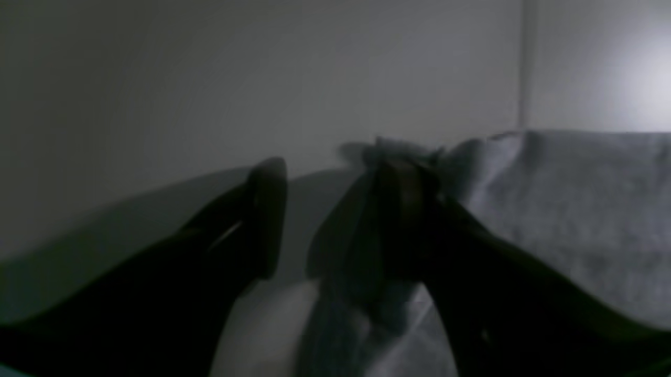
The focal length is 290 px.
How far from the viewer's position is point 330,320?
0.401ft

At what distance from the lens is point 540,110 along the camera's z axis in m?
0.124

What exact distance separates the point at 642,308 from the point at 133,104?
24.5 centimetres

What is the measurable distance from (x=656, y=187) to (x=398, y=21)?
0.458 feet

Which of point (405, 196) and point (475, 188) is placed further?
point (475, 188)

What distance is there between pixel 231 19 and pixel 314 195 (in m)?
0.078

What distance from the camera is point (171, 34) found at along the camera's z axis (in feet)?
0.370

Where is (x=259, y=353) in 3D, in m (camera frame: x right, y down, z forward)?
(-0.035, 0.070, 0.123)

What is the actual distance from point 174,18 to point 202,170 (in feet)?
0.201

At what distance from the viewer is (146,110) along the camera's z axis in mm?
114

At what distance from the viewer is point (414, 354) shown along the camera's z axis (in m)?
0.123

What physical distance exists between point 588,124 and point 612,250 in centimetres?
5.9

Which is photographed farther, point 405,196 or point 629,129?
point 629,129

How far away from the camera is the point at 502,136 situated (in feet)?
0.401

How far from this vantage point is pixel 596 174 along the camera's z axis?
0.125m

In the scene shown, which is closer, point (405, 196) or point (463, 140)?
point (405, 196)

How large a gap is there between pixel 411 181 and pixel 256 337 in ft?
0.311

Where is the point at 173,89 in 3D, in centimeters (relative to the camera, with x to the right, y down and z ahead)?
(-6.8, -4.1, 11.4)

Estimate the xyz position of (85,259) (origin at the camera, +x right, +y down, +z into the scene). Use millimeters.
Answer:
(-105, 28, 115)

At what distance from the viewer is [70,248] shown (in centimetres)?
11.5

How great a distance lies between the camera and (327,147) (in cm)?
11.9
